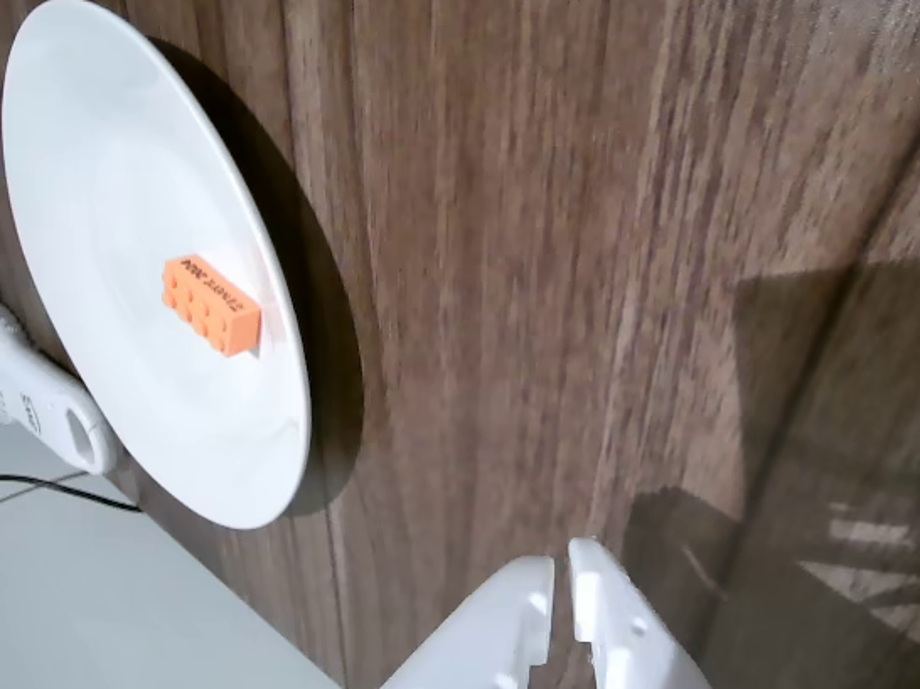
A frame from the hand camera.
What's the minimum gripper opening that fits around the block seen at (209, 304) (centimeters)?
2.0 cm
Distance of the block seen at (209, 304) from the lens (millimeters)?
The depth is 194 mm.
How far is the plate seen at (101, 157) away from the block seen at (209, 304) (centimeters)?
Around 8.7 cm.
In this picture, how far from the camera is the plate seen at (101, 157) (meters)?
Somewhere near 0.226 m.
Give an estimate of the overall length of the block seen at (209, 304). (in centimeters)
About 4.2 cm.
